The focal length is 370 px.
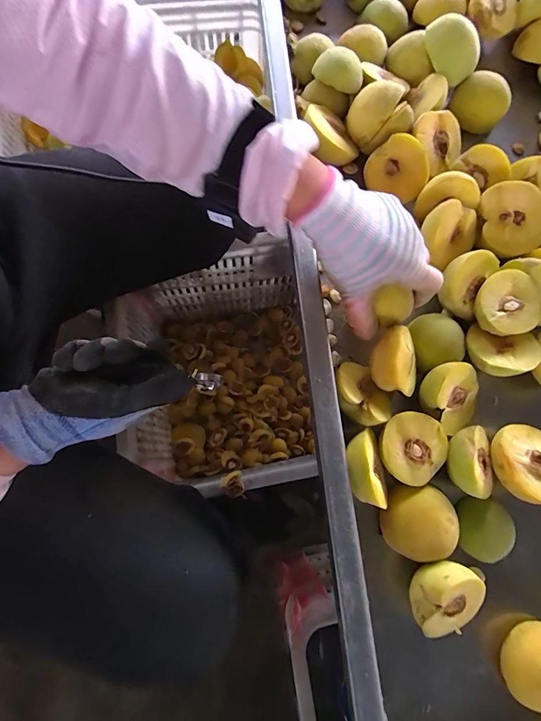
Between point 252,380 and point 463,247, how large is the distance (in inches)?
17.91

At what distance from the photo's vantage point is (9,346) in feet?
1.120

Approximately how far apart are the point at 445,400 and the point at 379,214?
17.2cm

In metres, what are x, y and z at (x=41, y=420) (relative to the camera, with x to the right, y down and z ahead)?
(-0.167, 0.044, 0.268)

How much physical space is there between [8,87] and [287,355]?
1.939 feet

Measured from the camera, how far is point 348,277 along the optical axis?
1.002ft

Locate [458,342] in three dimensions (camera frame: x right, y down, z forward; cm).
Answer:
(18.5, -1.7, 36.1)

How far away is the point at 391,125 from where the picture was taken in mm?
393

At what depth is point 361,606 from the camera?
0.278 metres

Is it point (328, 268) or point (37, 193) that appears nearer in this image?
point (328, 268)

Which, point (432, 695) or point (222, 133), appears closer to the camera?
point (222, 133)

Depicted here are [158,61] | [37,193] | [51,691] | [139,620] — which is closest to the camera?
[158,61]

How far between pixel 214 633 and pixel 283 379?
497 millimetres

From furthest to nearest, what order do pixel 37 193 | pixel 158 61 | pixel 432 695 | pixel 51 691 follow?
pixel 51 691, pixel 37 193, pixel 432 695, pixel 158 61

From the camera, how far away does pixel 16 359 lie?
33.9cm

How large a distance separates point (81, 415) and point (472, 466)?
1.050 ft

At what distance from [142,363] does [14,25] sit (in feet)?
0.710

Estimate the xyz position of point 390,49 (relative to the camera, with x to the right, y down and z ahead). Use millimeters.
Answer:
(149, -386, 454)

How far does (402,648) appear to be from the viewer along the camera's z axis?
32.2 centimetres

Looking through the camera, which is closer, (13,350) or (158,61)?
(158,61)

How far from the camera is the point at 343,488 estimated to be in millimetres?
296

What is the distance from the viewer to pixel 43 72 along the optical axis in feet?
0.706

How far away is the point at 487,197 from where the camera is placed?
38.2 centimetres
